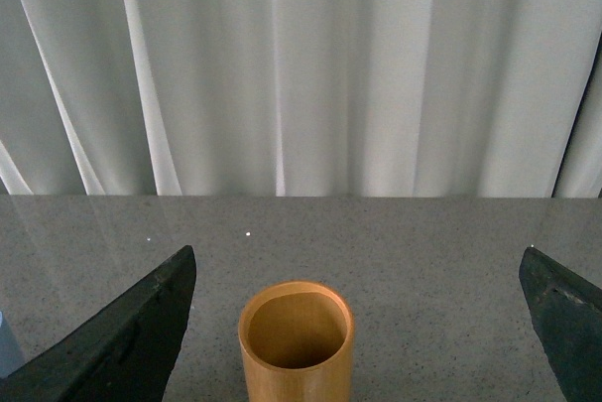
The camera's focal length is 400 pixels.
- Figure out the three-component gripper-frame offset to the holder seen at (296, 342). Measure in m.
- 0.026 m left / 0.220 m down / 0.136 m forward.
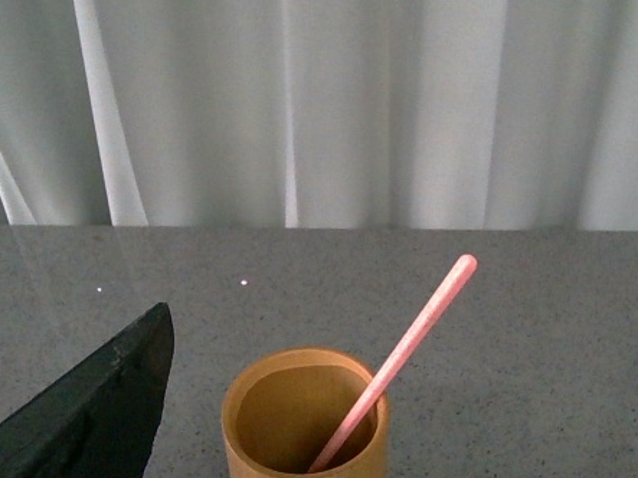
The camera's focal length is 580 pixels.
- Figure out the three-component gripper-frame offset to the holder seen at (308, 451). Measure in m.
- 0.032 m left / 0.225 m down / 0.134 m forward.
